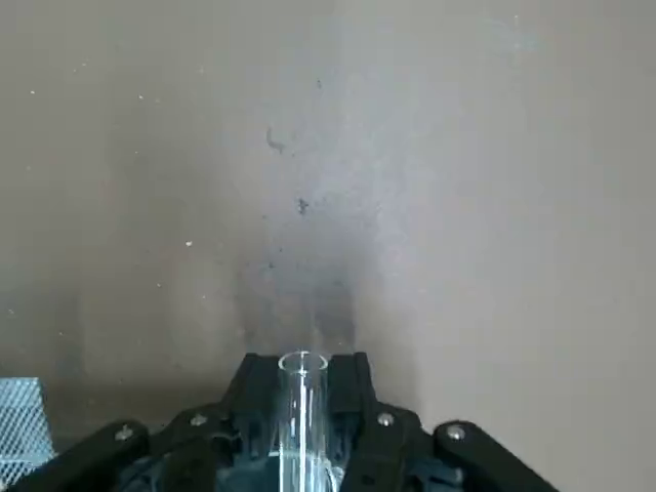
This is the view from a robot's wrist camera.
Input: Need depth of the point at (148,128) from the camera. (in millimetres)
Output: The point at (148,128) sits about 195 millimetres away.
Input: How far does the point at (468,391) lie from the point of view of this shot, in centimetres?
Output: The camera is 19 centimetres from the point at (468,391).
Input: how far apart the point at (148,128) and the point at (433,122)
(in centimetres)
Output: My estimate is 14 centimetres.
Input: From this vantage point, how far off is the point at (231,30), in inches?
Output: Around 8 inches.
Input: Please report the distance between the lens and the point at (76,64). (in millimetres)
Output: Approximately 196 millimetres.
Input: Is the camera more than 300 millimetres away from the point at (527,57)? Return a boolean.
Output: false
